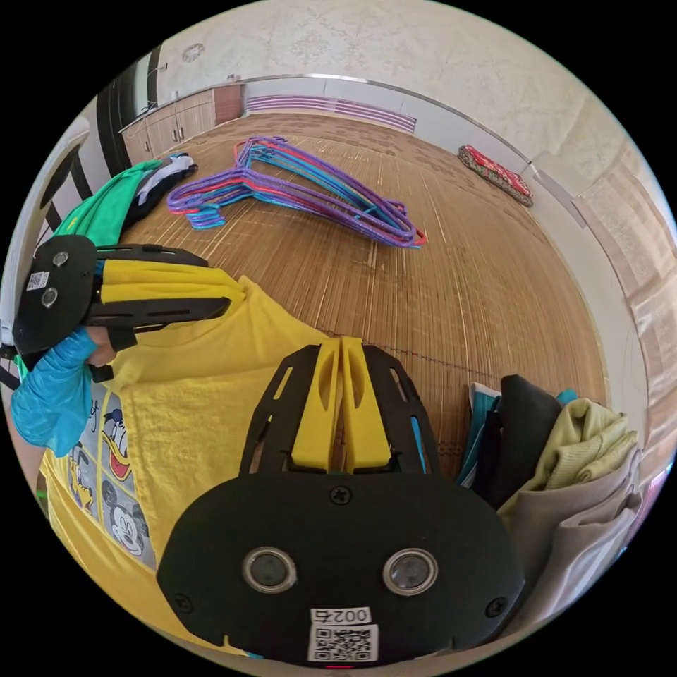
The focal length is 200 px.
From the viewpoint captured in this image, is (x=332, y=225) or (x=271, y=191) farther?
(x=332, y=225)

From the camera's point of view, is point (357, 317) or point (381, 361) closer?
point (381, 361)

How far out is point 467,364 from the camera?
0.697ft

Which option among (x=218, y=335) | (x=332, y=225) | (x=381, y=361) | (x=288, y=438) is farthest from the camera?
(x=332, y=225)

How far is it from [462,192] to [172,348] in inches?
34.00

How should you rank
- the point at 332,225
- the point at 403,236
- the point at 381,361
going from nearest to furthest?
the point at 381,361
the point at 403,236
the point at 332,225

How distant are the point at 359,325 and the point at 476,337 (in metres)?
0.169

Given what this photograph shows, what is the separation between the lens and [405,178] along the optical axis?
415 millimetres

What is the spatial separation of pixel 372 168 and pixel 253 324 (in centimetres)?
53.0

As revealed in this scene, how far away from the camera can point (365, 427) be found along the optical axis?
68 mm

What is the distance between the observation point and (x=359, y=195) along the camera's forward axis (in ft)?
0.804

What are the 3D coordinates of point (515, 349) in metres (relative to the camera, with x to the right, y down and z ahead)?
(0.284, 0.011, 0.246)

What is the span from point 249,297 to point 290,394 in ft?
0.434

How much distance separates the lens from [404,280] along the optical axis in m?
0.241

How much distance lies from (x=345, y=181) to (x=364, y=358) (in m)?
0.282

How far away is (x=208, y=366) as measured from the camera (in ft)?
0.476

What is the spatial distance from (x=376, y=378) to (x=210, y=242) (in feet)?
0.879

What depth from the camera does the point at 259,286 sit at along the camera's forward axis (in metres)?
0.196

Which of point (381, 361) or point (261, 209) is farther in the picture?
point (261, 209)

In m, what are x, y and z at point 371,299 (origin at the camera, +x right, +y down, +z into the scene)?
(0.035, -0.049, 0.219)

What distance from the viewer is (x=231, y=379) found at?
0.475 ft

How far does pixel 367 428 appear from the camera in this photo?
68mm

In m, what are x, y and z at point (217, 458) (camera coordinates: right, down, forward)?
(-0.095, 0.090, 0.119)
